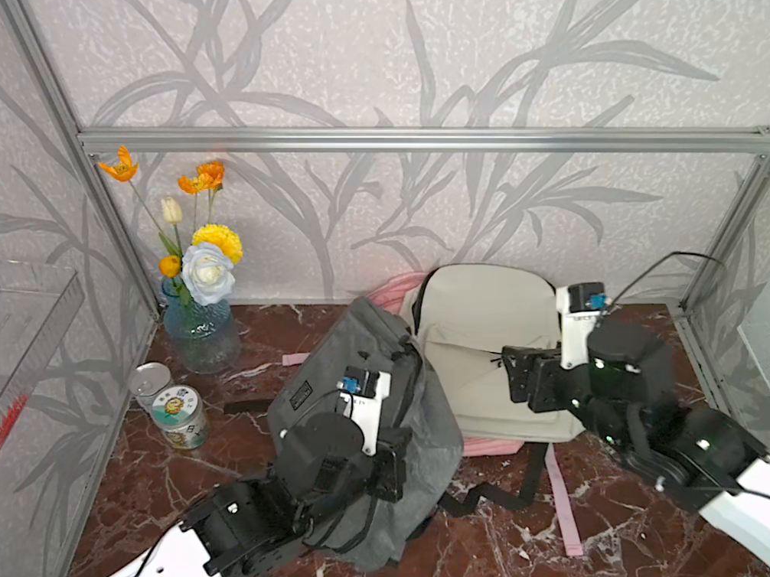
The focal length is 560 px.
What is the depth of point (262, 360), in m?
1.143
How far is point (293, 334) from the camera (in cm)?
118.4
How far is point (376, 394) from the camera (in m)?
0.612
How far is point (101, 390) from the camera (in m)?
1.081
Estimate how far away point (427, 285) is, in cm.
114.2
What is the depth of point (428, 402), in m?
0.770
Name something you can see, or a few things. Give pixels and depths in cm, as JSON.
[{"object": "beige backpack", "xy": [468, 323], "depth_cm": 109.6}, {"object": "grey backpack", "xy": [382, 533], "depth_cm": 72.1}, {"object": "pink backpack", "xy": [395, 292], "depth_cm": 118.6}, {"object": "blue glass vase", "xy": [203, 338], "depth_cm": 104.3}, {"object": "artificial flower bouquet", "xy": [203, 265], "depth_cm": 81.7}]
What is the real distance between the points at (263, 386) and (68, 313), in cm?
38.4
